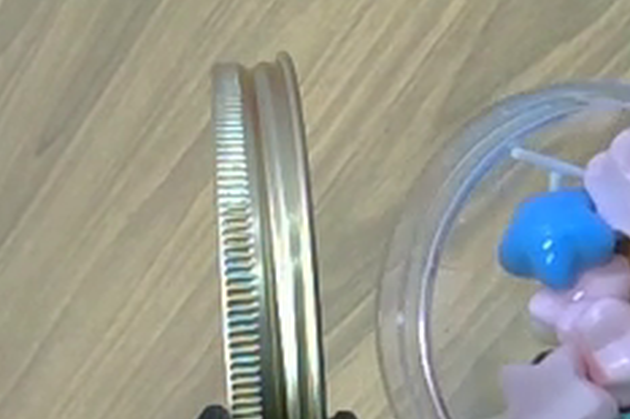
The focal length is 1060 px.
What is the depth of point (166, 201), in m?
0.377
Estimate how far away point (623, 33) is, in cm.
24.9
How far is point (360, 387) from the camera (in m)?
0.306
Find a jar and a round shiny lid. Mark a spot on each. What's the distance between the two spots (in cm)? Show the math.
Jar: pixel (455, 317), depth ~ 28.1 cm
Round shiny lid: pixel (269, 263), depth ~ 13.4 cm
Difference in the image plane ~ 4.2 cm
Depth difference = 28.1 - 13.4 = 14.7 cm
Distance = sqrt(difference in the image plane**2 + depth difference**2) = sqrt(4.2**2 + 14.7**2) = 15.3 cm
